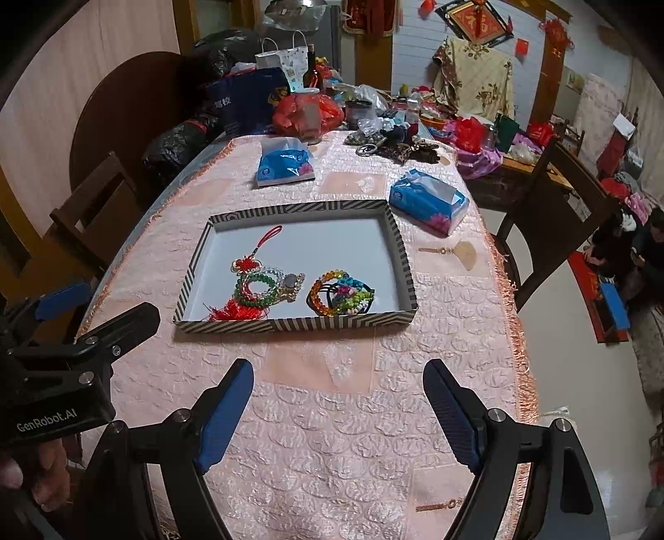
Q1. How far is the spot at (510,427) from me, looking through this camera?
[a] 6.1 centimeters
[b] 3.7 centimeters
A1. a

Q2. i need the depth for the spot at (353,277)
[a] 55.2 centimeters
[b] 36.8 centimeters
A2. b

Q3. Find which of the spot at (299,499) and the spot at (175,157) lies farther from the camera.
[a] the spot at (299,499)
[b] the spot at (175,157)
A3. b

Q4. More than 10 centimeters between the camera and the spot at (280,472)?
[a] Yes
[b] No
A4. a

Q5. Give the range difference of the spot at (182,189) relative to the spot at (522,355).
[a] 28.8 centimeters
[b] 57.7 centimeters
[c] 115.7 centimeters
A5. a

Q6. Estimate the real-world distance between the spot at (175,157) and the spot at (182,189).
[a] 18.8 centimeters
[b] 30.7 centimeters
A6. b

